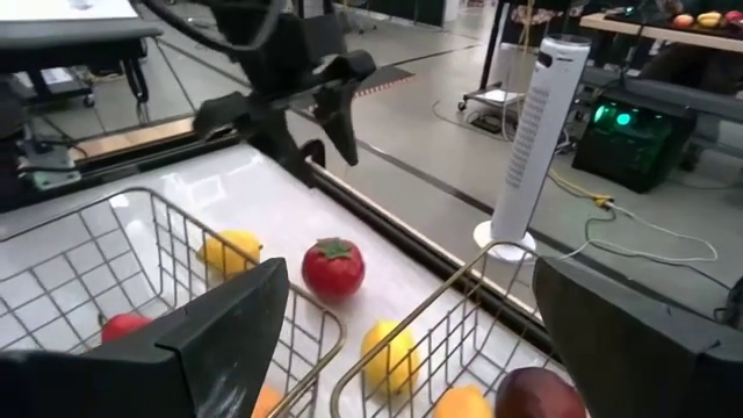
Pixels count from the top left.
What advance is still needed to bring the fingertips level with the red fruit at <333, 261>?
260mm
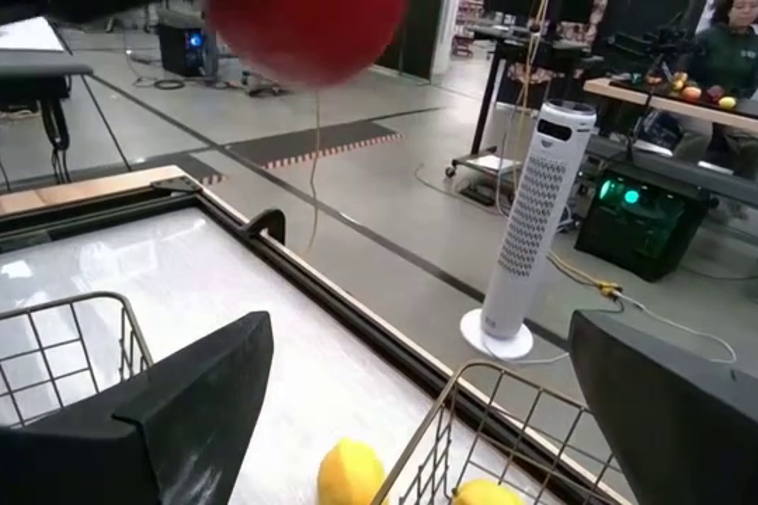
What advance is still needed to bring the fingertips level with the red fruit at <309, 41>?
58mm
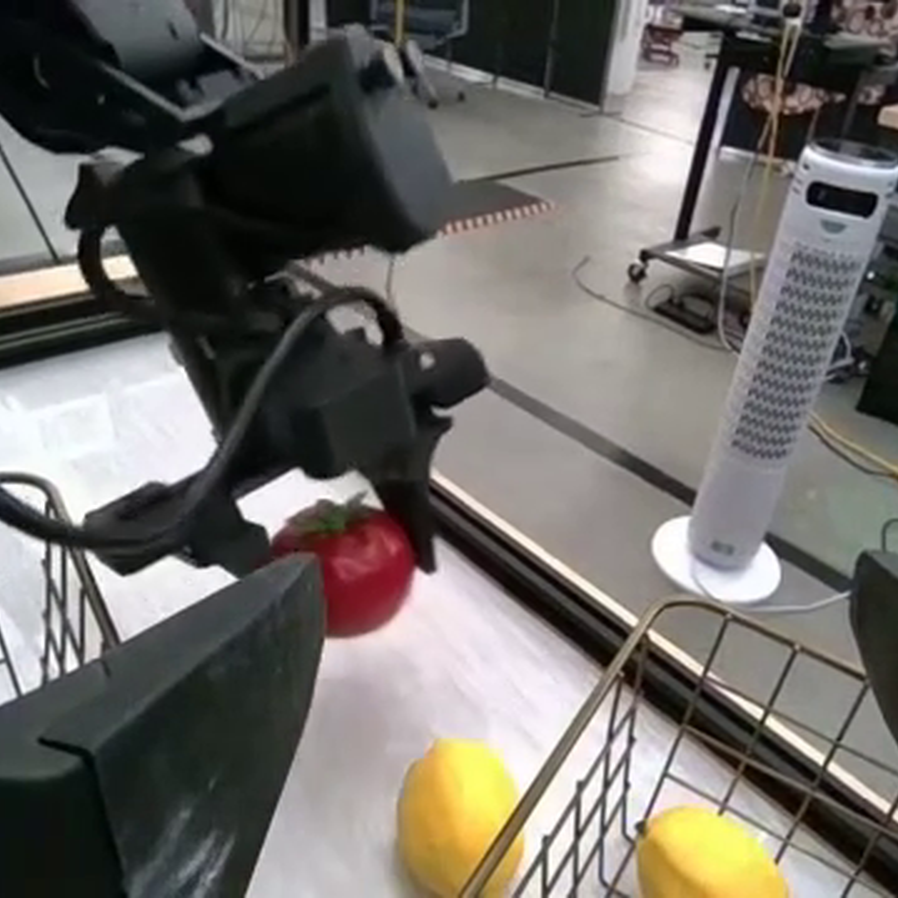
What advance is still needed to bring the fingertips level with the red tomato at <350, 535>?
250mm
